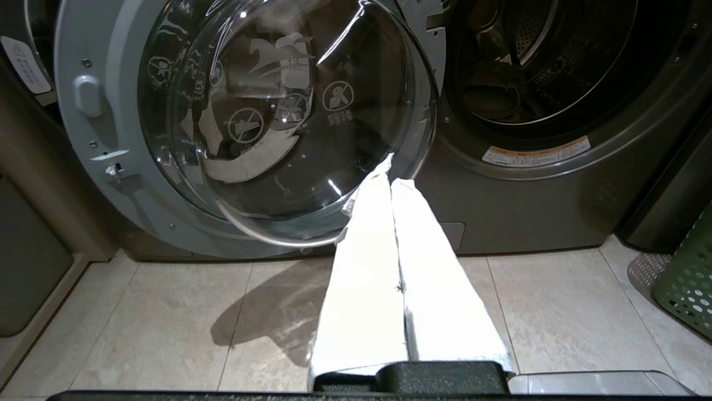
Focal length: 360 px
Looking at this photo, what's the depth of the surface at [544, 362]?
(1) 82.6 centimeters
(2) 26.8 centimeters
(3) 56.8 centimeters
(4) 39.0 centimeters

(1)

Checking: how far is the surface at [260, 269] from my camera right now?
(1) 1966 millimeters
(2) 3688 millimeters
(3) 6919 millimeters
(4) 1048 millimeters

(4)

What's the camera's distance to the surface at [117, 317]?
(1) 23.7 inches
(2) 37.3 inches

(2)

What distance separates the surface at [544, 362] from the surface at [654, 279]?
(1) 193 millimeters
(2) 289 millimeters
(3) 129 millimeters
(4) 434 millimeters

(4)

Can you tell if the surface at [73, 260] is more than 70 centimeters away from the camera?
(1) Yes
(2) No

(1)

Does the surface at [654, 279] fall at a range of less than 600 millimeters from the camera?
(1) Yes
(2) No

(2)

